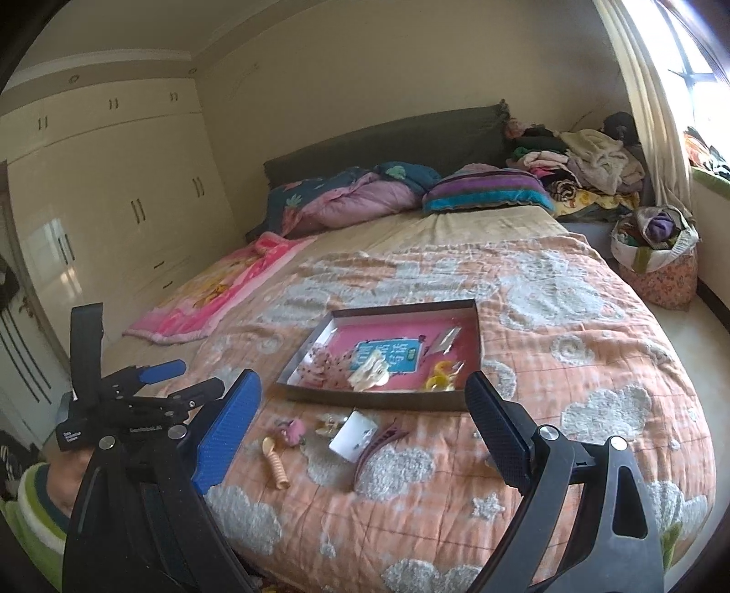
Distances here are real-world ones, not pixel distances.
Measured point to point, the spot at pixel (348, 279) and the spot at pixel (261, 83) are 2.6m apart.
From the viewpoint of this photo, the spot at pixel (261, 83) is 2.0m away.
In the real scene, the spot at pixel (290, 159) and the spot at pixel (183, 332) are separated by 2.0m, point to point.
The z-distance from the camera to the spot at pixel (183, 332) is 0.8m.
The distance from the spot at pixel (443, 298) to the spot at pixel (430, 134) is 1.8m.
The camera's distance to the spot at pixel (257, 211) is greater than its distance to the spot at pixel (443, 298) by 2.2m.
Looking through the camera, the spot at pixel (430, 134) is about 1.8m away.
